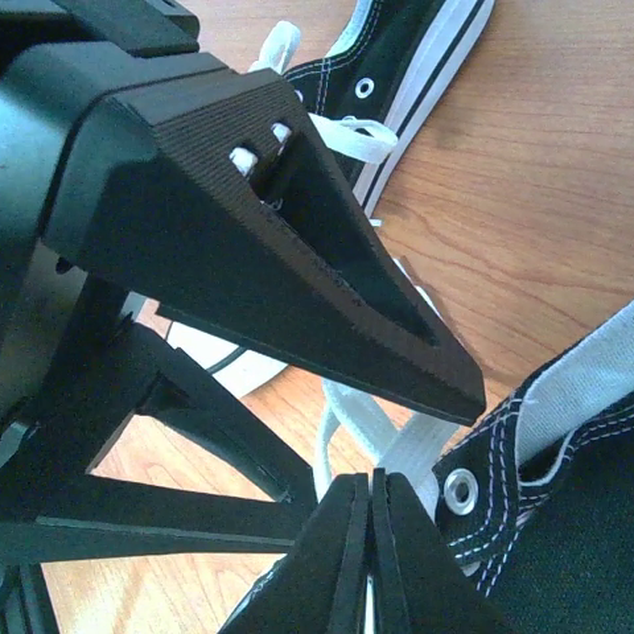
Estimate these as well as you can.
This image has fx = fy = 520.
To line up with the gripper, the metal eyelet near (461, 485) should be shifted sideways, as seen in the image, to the left.
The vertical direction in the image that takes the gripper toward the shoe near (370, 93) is up.
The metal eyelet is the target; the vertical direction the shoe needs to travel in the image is down.
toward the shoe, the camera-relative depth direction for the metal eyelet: farther
